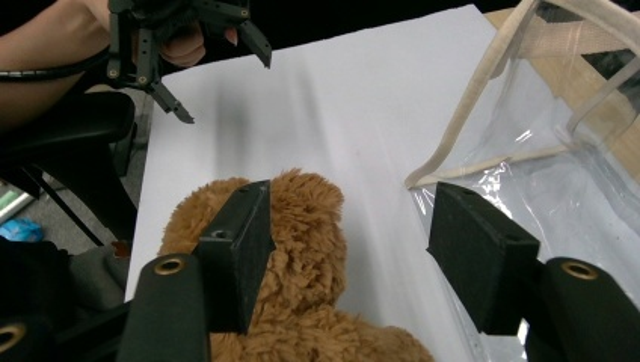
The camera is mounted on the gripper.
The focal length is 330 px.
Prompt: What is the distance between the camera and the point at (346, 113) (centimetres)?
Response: The camera is 41.4 centimetres from the point at (346, 113).

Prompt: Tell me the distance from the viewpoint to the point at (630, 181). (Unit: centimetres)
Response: Roughly 31.8 centimetres.

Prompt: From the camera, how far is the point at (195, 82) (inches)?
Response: Looks like 19.1 inches.

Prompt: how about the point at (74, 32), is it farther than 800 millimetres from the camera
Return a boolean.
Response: false

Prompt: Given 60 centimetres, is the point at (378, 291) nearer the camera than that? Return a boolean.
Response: true

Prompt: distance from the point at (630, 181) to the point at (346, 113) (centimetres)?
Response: It's about 29.8 centimetres.

